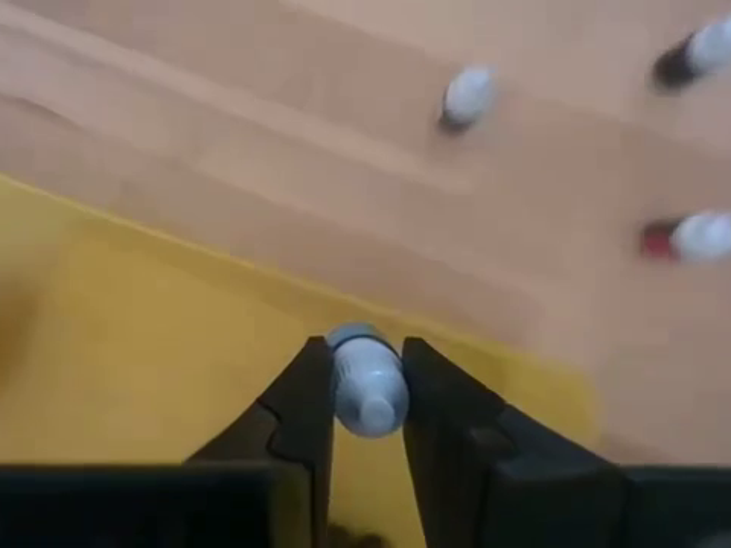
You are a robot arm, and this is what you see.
the yellow tray located at (130, 350) depth estimate:
23.8 cm
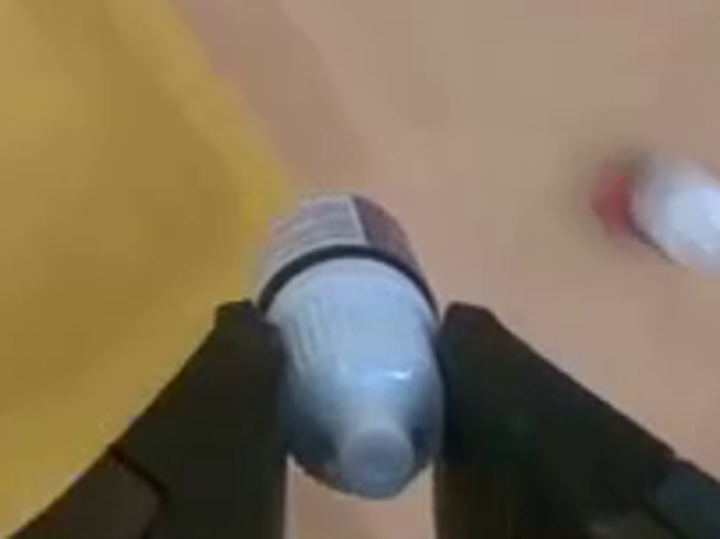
the spot at (313, 434) depth estimate:
9.5 cm
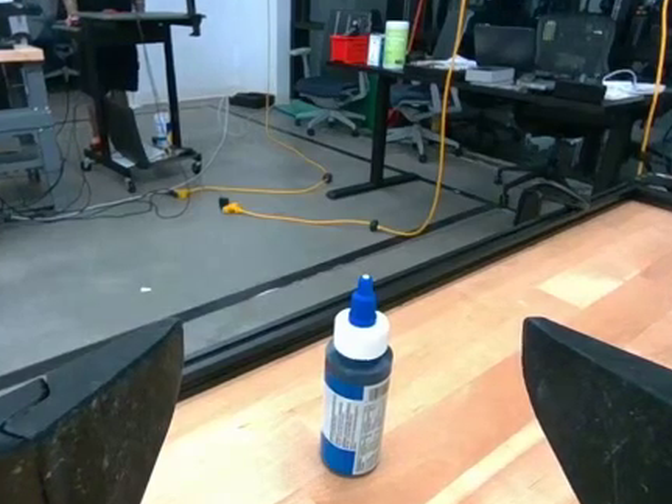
the spot at (265, 254) depth estimate:
226.3 cm
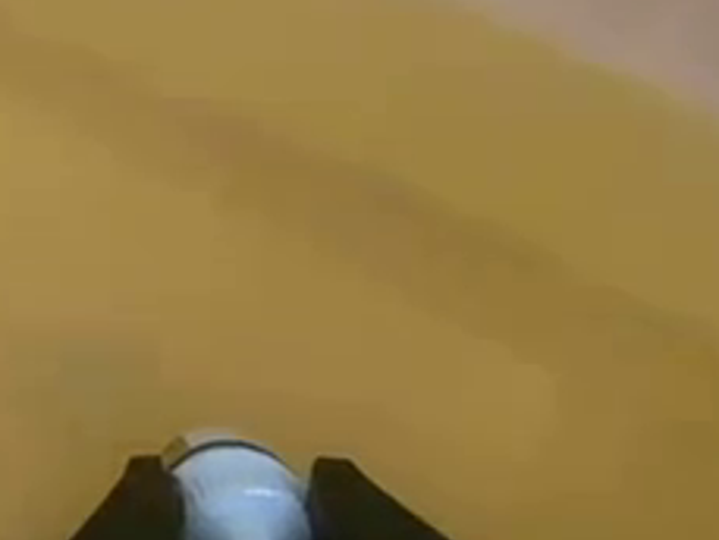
the small food coloring bottle located at (240, 525) depth estimate:
9.4 cm
